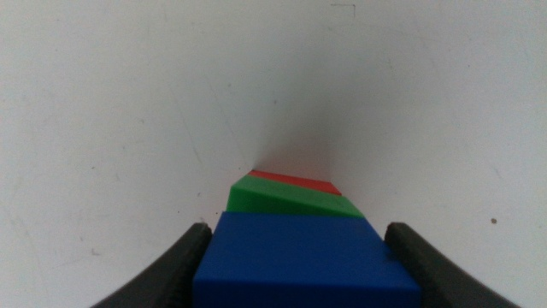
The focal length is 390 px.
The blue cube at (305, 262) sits 10.2 centimetres from the camera.
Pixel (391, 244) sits 10.9 centimetres from the camera.
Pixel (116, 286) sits 22.6 centimetres from the camera.
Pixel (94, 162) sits 22.7 centimetres from the camera.
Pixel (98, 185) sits 22.6 centimetres from the camera.
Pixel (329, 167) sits 22.8 centimetres from the camera.
